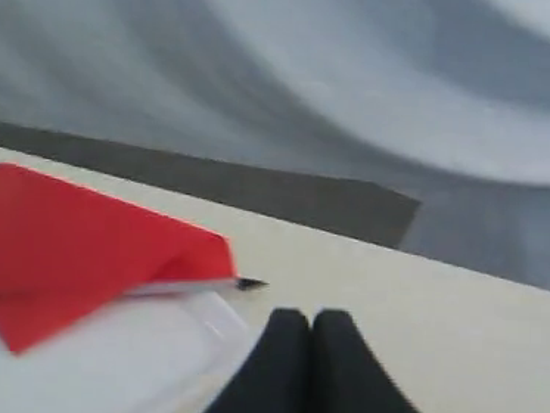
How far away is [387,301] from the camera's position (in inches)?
25.12

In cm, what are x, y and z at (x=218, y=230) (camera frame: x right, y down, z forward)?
(-4.9, 2.1, 63.3)

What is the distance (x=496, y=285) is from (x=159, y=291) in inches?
13.71

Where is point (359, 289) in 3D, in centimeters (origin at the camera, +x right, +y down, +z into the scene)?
(7.4, 7.3, 63.7)

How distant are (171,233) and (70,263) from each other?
0.258 ft

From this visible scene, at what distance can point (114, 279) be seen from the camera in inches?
20.18

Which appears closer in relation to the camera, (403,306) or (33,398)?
(33,398)

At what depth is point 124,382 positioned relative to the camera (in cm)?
47.6

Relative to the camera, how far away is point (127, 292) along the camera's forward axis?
53.4cm

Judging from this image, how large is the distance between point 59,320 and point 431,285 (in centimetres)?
34.5

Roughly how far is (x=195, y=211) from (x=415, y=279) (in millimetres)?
213

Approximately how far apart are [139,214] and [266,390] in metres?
0.48

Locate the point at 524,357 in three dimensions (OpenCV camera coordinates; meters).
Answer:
(0.220, 0.133, 0.646)

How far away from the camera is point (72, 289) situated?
0.50 metres

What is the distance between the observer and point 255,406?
85mm

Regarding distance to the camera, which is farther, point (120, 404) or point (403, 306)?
point (403, 306)

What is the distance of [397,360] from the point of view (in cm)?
58.4

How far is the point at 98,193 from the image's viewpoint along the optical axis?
56.7cm

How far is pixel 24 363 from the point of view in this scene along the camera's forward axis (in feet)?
1.52

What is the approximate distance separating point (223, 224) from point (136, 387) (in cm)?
19.6
